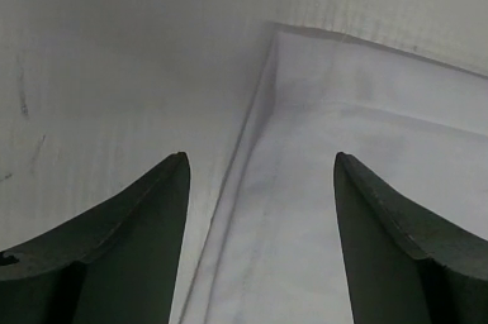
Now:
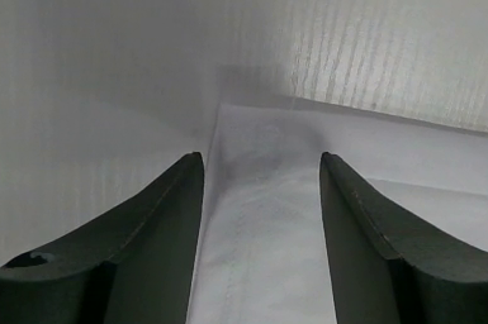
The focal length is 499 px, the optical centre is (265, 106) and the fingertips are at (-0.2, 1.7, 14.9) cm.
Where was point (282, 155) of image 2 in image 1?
[327, 87]
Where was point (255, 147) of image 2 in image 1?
[305, 74]
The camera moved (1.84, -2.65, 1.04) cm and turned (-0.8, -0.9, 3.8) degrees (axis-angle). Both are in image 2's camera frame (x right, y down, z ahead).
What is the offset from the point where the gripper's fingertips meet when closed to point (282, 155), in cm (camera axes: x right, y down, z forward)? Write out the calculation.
Match in image 1: (327, 87)
Lens distortion: small
With the camera's turn undone = (327, 87) rotated by (0.8, 0.9, -3.8) degrees = (333, 76)
Disparity in y = 76 − 155 = -79 px
Pixels from centre = 76 − 106 = -30 px
Depth = (focal length × move down − pixels from centre × move ahead) ÷ disparity = (499 × (-2.65) − (-30) × 1.04) ÷ (-79) = (-1322.35 − (-31.2)) ÷ (-79) = -1291.15 ÷ (-79) = 16.3 cm
Right of the camera = (x − centre x) × depth ÷ focal length = (282 − 265) × 16.3 ÷ 499 = 0.6 cm
Down from the camera = (y − centre y) × depth ÷ focal length = (155 − 106) × 16.3 ÷ 499 = 1.6 cm
Offset = (right, down, depth) − fingertips = (0.6, 1.6, 16.3) − (-0.2, 1.7, 14.9) = (0.8, -0.1, 1.4) cm
Between the fingers? maybe
